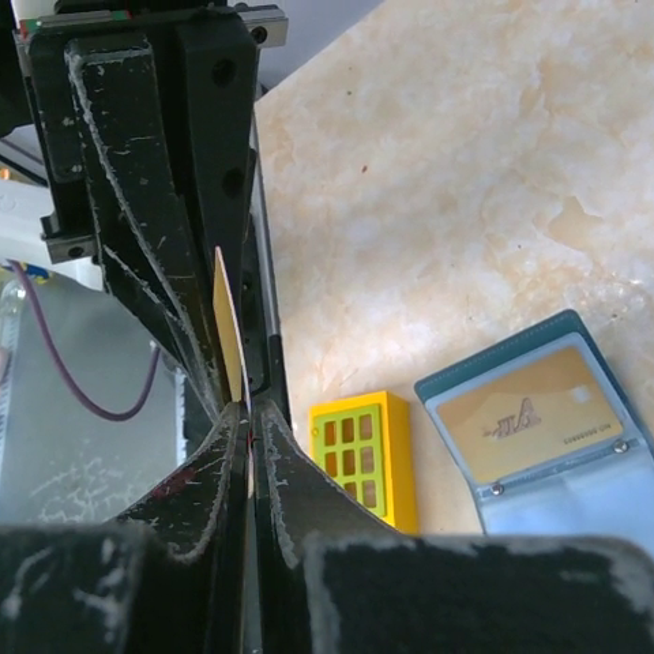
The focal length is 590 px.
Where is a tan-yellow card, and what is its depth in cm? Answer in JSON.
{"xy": [534, 414], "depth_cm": 33.1}
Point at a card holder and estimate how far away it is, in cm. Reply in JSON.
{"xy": [559, 459], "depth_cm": 33.0}
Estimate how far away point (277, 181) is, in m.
0.59
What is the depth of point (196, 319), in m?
0.19
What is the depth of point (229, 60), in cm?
16.5
